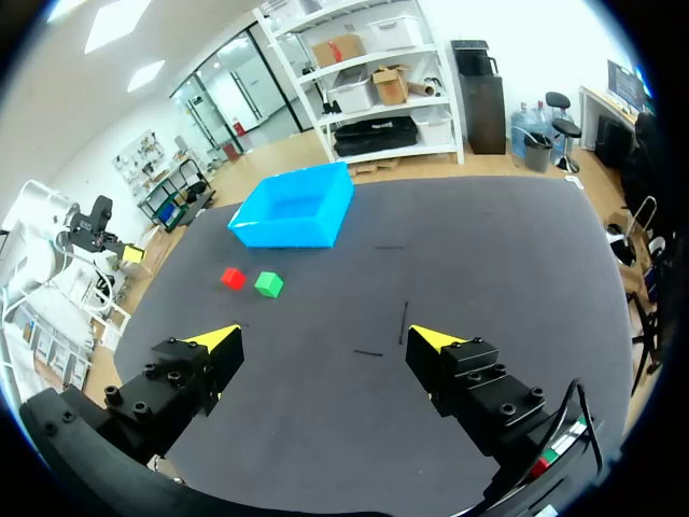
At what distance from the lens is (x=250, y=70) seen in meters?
2.773

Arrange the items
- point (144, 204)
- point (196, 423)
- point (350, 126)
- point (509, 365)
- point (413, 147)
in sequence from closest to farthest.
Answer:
point (509, 365) → point (196, 423) → point (413, 147) → point (350, 126) → point (144, 204)

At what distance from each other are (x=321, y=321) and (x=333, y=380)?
87 millimetres

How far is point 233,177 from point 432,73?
3.107m

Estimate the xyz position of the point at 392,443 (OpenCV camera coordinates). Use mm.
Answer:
(62, 200, 168)

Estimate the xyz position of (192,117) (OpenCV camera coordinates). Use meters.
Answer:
(-3.014, -2.870, 3.592)

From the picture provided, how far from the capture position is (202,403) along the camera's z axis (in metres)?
0.062

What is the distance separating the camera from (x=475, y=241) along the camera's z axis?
28.8cm

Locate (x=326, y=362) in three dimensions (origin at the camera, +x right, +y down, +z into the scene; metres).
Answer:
(-0.007, 0.140, 0.263)

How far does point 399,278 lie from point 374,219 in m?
0.135

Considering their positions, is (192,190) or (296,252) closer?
(296,252)

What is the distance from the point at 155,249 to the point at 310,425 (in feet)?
11.898

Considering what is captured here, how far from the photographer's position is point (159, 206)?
3225mm

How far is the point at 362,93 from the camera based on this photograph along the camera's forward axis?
131.4cm

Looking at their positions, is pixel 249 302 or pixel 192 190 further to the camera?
pixel 192 190

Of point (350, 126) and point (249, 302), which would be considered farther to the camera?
point (350, 126)

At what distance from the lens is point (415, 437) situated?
164mm

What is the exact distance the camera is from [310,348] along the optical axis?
0.930 ft

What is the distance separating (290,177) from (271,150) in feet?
10.972

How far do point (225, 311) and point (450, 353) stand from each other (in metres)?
0.410

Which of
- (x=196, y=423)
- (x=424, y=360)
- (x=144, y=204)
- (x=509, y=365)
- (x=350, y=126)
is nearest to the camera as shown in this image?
(x=424, y=360)

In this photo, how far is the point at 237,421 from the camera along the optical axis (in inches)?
9.24

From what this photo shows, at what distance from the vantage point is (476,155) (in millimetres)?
1505
